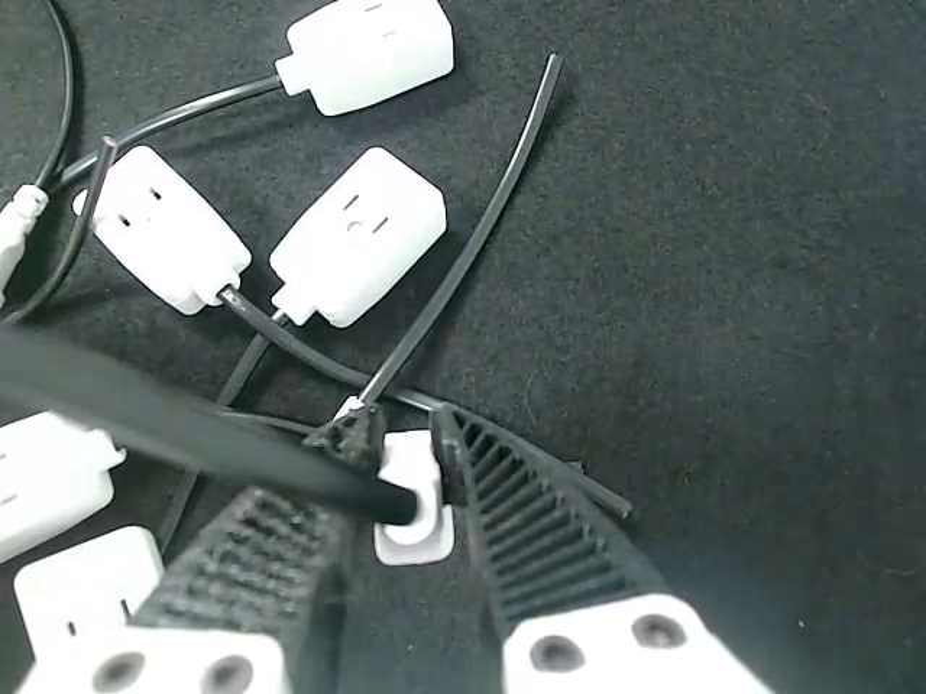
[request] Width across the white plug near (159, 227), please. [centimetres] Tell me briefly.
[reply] About 3.1 cm.
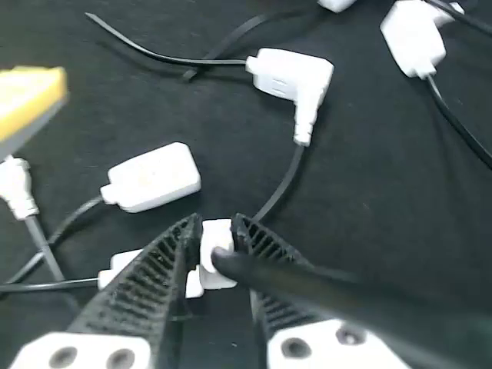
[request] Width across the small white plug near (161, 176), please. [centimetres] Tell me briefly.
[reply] About 3.4 cm.
